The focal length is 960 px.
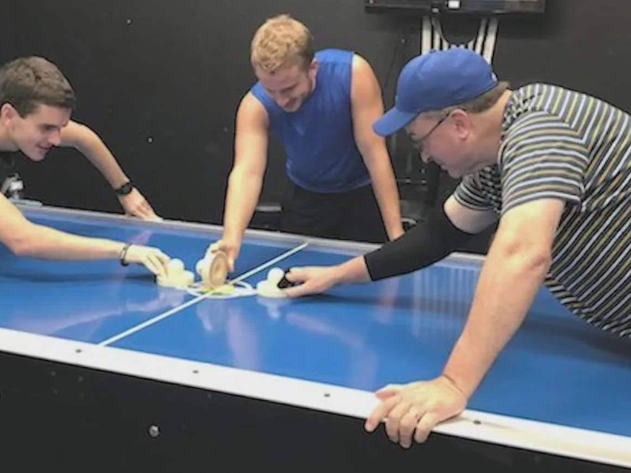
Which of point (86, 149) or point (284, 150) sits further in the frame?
point (284, 150)

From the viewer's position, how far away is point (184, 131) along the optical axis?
458 cm

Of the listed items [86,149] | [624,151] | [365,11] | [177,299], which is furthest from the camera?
[365,11]

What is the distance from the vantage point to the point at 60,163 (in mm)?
4876

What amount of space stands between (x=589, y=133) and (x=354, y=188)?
1625mm

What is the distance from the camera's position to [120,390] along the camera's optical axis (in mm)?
1843

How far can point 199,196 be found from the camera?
462 centimetres

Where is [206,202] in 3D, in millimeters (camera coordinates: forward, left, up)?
(4612, 525, 163)

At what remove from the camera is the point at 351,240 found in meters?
3.30

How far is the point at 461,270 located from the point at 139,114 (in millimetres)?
2489

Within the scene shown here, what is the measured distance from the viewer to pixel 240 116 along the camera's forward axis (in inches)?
120

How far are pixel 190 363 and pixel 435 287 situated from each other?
2.68ft

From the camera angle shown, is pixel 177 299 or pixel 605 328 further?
pixel 177 299

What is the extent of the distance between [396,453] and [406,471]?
0.11 ft

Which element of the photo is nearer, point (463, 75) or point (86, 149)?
point (463, 75)

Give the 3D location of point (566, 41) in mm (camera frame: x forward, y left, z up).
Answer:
(3859, -1017, 791)

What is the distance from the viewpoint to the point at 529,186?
1.62 meters

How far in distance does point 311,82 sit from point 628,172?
1361 millimetres

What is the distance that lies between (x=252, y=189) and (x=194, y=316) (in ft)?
2.61

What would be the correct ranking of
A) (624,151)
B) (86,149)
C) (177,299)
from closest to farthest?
(624,151) → (177,299) → (86,149)

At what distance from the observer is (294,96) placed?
285 centimetres

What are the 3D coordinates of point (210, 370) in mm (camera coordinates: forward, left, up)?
(1807, 198, -252)

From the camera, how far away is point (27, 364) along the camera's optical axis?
6.34 feet
